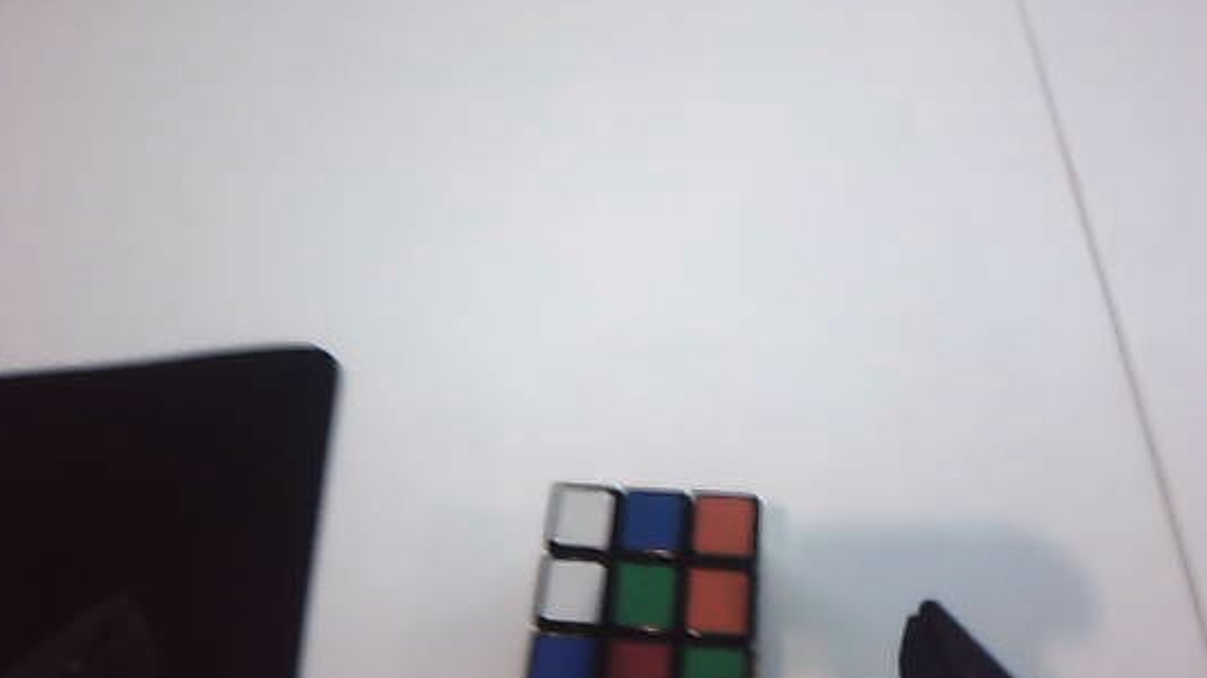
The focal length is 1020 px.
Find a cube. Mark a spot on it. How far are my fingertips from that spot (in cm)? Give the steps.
Where the fingertips would meet: at (529, 639), depth ≈ 9.6 cm
Cube: at (645, 605), depth ≈ 26.4 cm
Forward = object depth − fingertip depth = 26.4 − 9.6 = 16.8 cm
Right of the fingertips ≈ 1.4 cm
Down from the fingertips ≈ 5.7 cm
Straight-line distance = √(forward² + right² + down²) = √(16.8² + 1.4² + 5.7²) = 17.8 cm
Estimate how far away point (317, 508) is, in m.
0.349
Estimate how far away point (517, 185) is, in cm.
41.3
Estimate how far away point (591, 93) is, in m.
0.434
